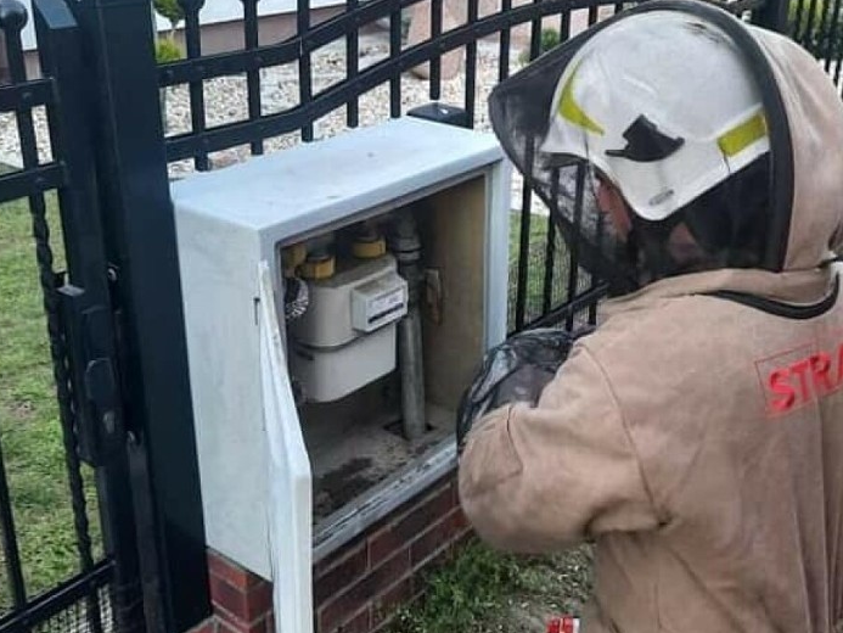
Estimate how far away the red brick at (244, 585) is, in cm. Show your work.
Opposite edges: (210, 553), (268, 618)
Physical span ≈ 16.8 cm
Span in pixels = √((268 - 210)² + (618 - 553)²) = 87 px
Focal length ≈ 1040 px
Depth = focal length × physical span / span in pixels = 1040 × 16.8 / 87 = 200.8 cm
